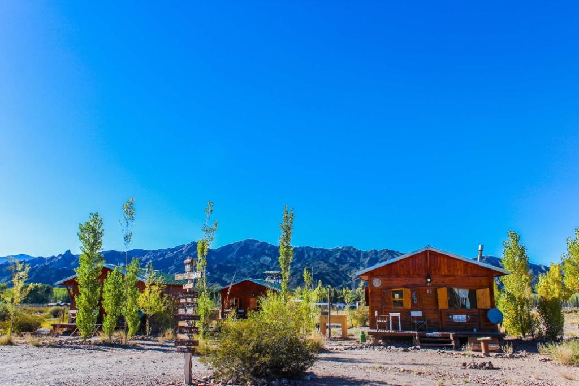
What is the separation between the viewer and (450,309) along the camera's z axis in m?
20.6

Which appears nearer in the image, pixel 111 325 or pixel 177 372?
pixel 177 372

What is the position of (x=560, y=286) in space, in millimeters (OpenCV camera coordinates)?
(18001, 6232, 28281)

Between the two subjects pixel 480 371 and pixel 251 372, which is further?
pixel 480 371

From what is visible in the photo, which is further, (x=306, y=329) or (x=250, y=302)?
(x=250, y=302)

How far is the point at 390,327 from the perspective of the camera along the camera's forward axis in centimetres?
2058

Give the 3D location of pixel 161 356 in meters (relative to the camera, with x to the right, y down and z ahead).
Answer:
(-4.39, 5.60, 14.59)

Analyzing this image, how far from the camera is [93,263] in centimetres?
1956

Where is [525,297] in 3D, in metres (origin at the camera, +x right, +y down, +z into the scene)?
(11.13, 4.93, 20.08)

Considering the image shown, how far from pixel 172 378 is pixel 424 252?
14985 mm

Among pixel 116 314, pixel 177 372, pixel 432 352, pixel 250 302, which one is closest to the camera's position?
pixel 177 372

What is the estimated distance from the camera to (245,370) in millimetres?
9148

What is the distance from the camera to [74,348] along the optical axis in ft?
55.2

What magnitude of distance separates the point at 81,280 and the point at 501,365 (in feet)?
56.2

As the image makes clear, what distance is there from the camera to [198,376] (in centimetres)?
1003

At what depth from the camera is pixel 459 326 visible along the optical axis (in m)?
20.4

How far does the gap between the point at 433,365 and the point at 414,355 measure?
2997mm

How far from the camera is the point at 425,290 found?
69.1 ft

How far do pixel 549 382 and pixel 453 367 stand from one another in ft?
9.50

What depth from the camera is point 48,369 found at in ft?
36.4

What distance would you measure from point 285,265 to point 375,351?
199 inches

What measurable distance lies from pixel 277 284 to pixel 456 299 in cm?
2179

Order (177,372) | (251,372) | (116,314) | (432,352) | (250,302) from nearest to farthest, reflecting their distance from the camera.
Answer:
(251,372), (177,372), (432,352), (116,314), (250,302)
